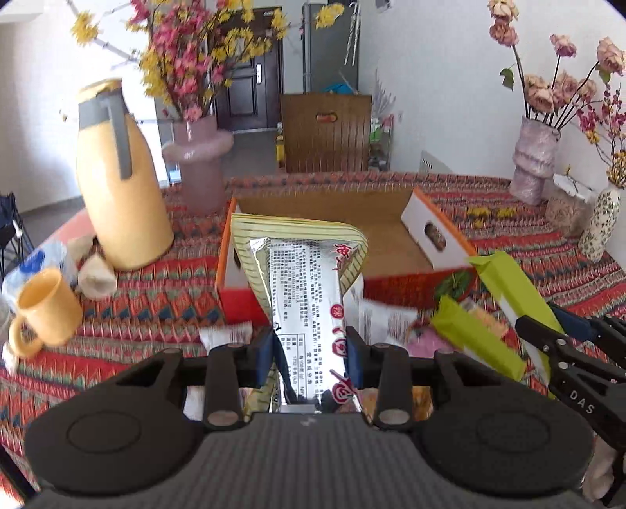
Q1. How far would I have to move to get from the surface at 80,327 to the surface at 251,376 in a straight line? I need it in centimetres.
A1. 39.8 cm

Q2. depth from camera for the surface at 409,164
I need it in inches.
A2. 70.2 in

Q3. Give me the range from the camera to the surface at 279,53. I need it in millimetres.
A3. 3795 mm

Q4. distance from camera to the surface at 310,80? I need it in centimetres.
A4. 264.4 cm

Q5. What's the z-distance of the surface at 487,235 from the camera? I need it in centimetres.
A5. 51.0 cm

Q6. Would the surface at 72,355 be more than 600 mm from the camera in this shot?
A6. nope

